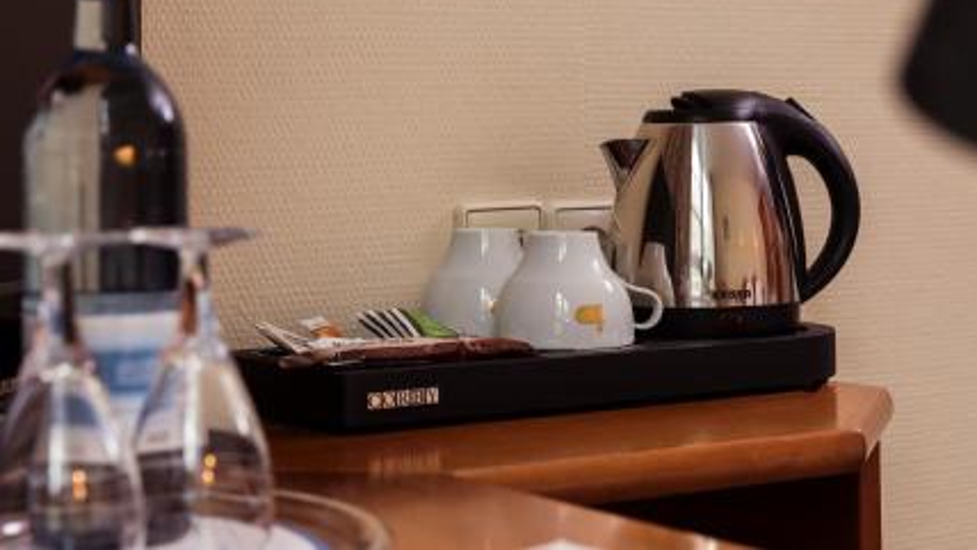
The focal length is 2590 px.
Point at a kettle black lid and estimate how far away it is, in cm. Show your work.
Pixel: (711, 108)
Endpoints: (642, 117), (777, 101)
Size in pixels = sqrt((777 - 642)**2 + (117 - 101)**2) = 136 px
Physical size ~ 10.5 cm
Distance from the camera = focal length * physical size / size in pixels = 2590 * 10.5 / 136 = 200.0 cm
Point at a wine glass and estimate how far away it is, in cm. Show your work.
Pixel: (202, 421)
Endpoints: (183, 229), (211, 548)
Size in pixels = sqrt((211 - 183)**2 + (548 - 229)**2) = 320 px
Physical size ~ 16.5 cm
Distance from the camera = focal length * physical size / size in pixels = 2590 * 16.5 / 320 = 133.5 cm
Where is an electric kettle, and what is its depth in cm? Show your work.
Pixel: (727, 213)
Endpoints: (711, 92), (743, 334)
Size in pixels = sqrt((743 - 711)**2 + (334 - 92)**2) = 244 px
Physical size ~ 18.6 cm
Distance from the camera = focal length * physical size / size in pixels = 2590 * 18.6 / 244 = 197.4 cm
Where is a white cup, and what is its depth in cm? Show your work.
Pixel: (569, 295)
Endpoints: (507, 281), (660, 318)
Size in pixels = sqrt((660 - 507)**2 + (318 - 281)**2) = 157 px
Physical size ~ 11.5 cm
Distance from the camera = focal length * physical size / size in pixels = 2590 * 11.5 / 157 = 189.7 cm
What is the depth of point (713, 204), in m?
1.968
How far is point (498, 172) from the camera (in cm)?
211.8
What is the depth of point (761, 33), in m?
2.254
